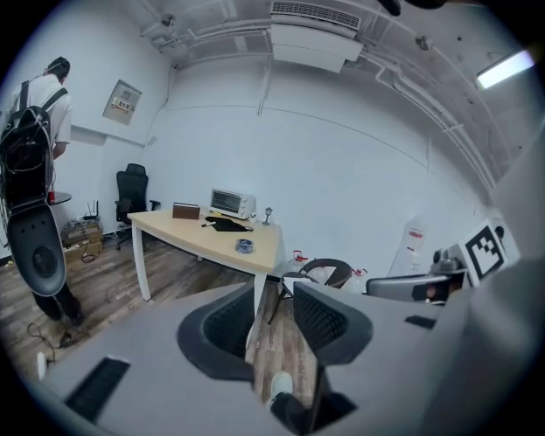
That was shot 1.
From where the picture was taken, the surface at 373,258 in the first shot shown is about 143cm away.
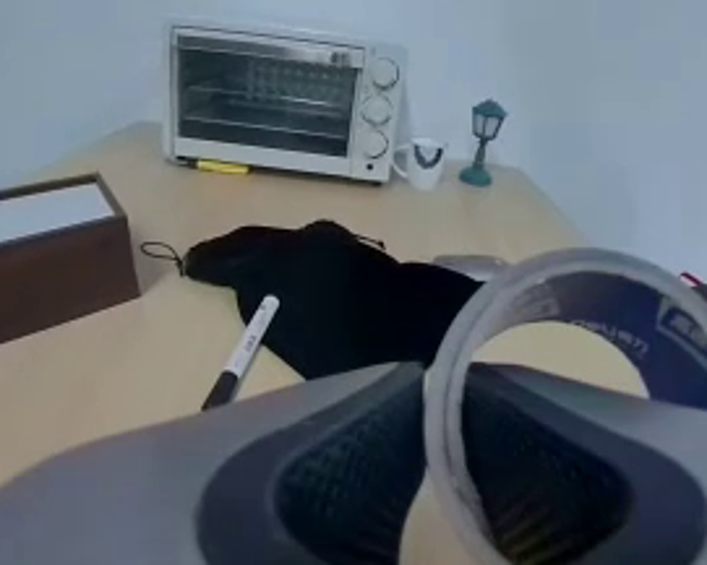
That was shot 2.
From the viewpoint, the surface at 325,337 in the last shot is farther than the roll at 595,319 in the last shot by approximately 28cm.
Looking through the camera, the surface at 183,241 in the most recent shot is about 52cm away.
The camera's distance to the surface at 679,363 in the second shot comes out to 10cm.
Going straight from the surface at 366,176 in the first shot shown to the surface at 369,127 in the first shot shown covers 69cm.
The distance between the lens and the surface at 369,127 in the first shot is 126cm.
